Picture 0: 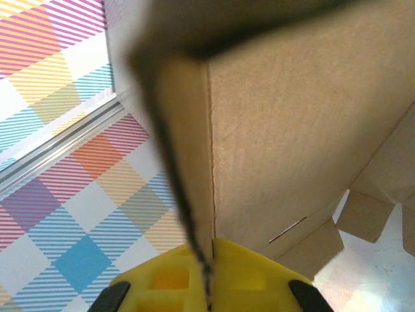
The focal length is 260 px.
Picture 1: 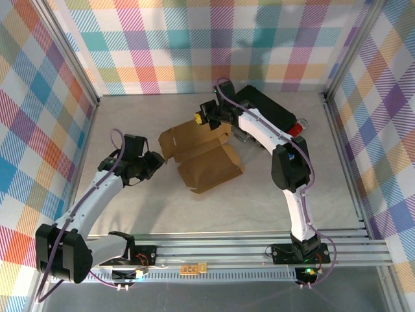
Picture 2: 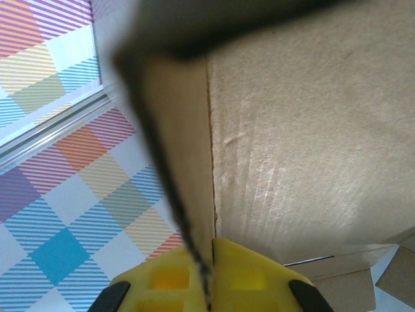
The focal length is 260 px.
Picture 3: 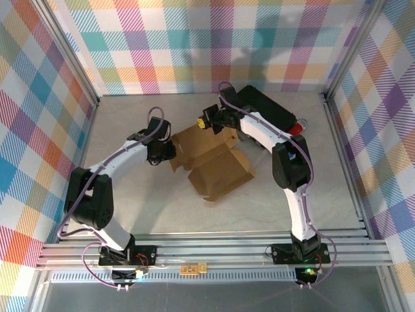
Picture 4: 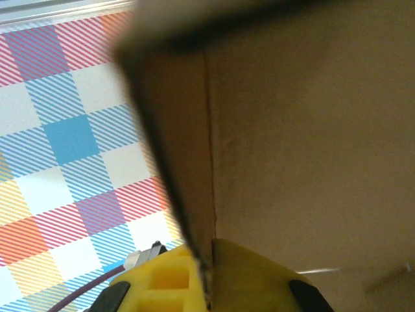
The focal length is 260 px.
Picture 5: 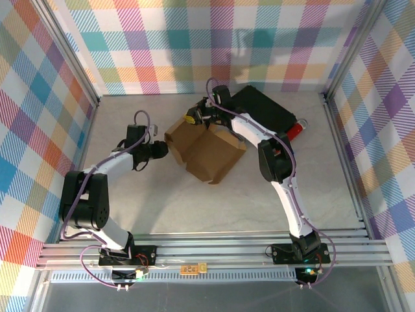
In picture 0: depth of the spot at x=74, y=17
36.2 centimetres
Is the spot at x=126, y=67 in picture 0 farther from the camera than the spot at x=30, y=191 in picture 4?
No
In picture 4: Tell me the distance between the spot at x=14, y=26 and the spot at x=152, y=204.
44.1 centimetres
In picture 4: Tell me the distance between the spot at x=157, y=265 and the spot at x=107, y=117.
51.8 centimetres
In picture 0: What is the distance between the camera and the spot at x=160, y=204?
63.2 centimetres
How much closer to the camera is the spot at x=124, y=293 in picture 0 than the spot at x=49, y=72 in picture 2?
38.4 centimetres
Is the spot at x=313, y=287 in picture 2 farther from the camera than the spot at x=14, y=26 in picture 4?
No
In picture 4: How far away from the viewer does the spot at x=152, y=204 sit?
60.4 centimetres
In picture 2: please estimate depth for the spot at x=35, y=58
39.4 centimetres
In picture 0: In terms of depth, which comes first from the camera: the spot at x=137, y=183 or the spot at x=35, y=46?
The spot at x=35, y=46
